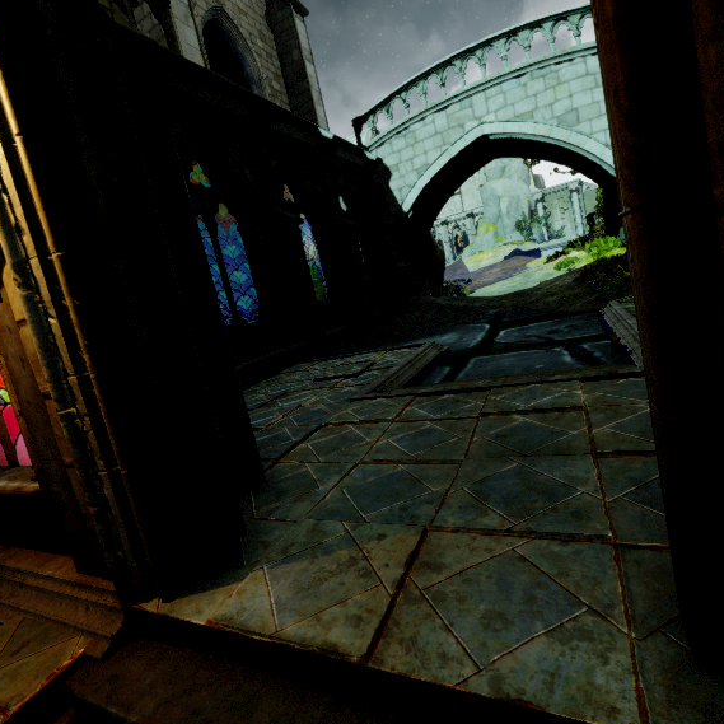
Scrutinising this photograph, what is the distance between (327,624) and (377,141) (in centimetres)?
1592

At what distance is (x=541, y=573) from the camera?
170 centimetres

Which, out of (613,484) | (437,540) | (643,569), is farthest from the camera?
(613,484)

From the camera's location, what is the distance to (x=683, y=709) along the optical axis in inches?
45.2

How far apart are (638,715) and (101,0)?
9354mm

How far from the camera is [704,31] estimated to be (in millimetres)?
770

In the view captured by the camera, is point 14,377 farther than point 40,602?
No

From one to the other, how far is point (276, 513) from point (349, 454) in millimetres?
881

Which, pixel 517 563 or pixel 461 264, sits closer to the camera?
pixel 517 563

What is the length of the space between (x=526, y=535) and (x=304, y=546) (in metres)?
1.11

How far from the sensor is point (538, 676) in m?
1.30

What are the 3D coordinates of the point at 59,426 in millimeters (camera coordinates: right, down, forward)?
(-1557, 330, 2059)

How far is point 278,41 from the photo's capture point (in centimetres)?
1522

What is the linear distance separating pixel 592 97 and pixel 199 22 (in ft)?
39.2

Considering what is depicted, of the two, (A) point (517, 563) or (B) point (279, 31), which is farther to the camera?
(B) point (279, 31)

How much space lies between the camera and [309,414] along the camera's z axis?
15.9 feet

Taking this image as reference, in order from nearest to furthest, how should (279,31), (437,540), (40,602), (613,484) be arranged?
(437,540)
(613,484)
(40,602)
(279,31)

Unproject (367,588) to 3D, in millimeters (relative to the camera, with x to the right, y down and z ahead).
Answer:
(18, 968, 1789)

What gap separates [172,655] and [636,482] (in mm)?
2398

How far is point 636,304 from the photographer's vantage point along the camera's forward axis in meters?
1.19

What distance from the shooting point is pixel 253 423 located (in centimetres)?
493

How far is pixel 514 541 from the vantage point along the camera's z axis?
6.28ft

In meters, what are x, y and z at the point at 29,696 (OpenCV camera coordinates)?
(-1.45, 1.46, 1.80)
